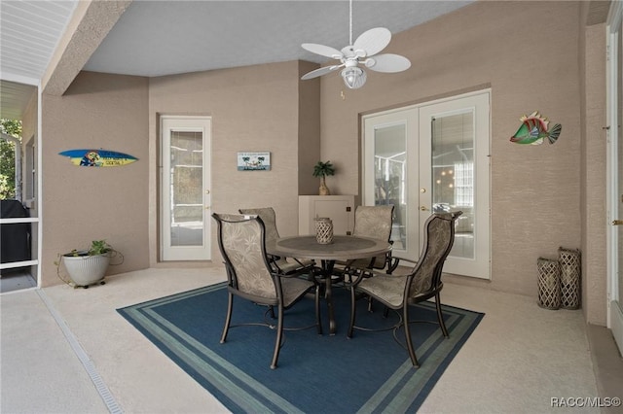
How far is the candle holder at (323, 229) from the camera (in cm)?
285.9
